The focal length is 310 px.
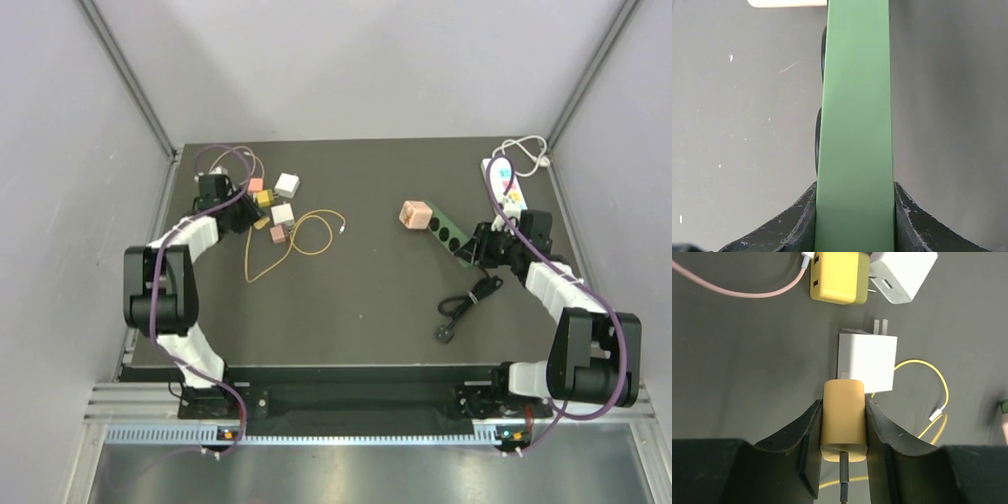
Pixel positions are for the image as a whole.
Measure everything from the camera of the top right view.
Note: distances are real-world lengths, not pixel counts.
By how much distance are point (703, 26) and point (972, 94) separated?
27.7 cm

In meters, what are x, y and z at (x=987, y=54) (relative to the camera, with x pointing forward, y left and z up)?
(0.187, -0.093, 0.045)

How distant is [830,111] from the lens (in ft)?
0.399

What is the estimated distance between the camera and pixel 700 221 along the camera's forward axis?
32.7 cm

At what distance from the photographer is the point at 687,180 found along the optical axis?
0.339 m

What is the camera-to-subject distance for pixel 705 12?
330 mm

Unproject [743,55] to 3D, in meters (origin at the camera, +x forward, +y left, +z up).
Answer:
(0.301, 0.090, 0.066)

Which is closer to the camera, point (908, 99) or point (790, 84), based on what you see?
point (908, 99)

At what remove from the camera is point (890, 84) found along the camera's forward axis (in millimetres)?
124

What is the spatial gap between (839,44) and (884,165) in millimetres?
57

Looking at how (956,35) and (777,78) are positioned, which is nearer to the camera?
(956,35)

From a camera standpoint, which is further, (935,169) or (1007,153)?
(935,169)

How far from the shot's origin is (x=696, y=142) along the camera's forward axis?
13.11 inches

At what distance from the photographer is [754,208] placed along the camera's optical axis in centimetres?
28.7

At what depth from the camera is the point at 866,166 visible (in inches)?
4.39

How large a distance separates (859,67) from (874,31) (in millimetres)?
19

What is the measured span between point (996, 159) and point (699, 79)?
0.295m
